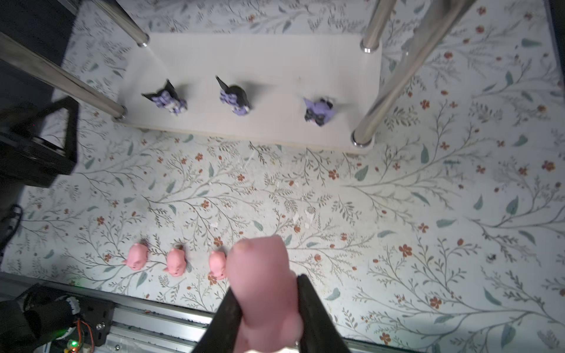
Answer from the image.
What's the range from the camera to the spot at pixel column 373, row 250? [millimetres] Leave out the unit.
334
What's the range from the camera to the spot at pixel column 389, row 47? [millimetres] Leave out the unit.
400
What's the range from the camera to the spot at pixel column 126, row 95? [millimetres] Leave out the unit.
408
